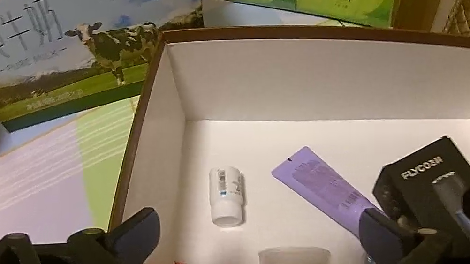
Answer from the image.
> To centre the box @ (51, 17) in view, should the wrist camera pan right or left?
Left
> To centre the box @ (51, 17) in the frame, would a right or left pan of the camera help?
Left
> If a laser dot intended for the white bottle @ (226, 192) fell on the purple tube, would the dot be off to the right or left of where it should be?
Right
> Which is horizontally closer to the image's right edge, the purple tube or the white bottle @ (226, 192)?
The purple tube
